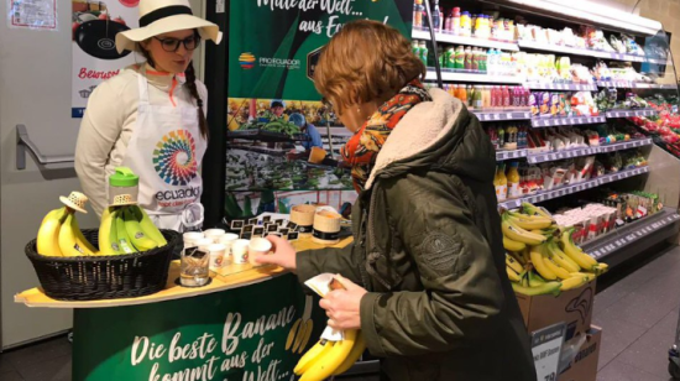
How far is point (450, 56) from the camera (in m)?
4.465
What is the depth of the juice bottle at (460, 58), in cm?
450.0
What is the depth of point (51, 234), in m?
1.731
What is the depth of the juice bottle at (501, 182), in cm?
494.5
